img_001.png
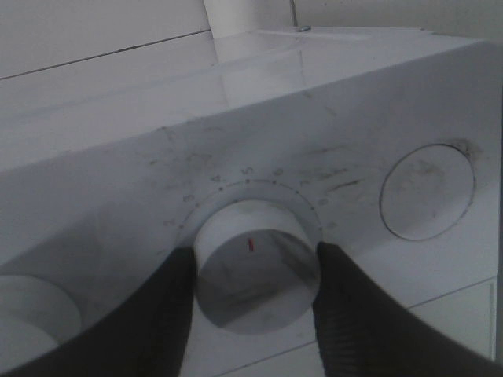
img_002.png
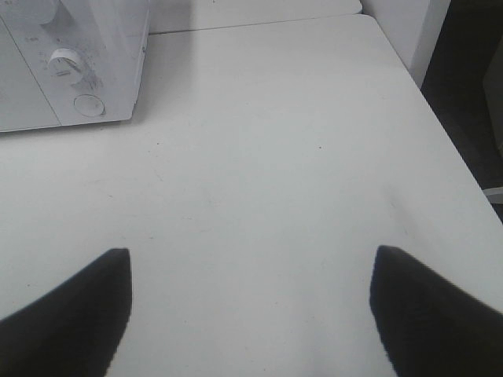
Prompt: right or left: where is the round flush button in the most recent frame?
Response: Left

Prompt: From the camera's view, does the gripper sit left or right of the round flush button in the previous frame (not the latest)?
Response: Left

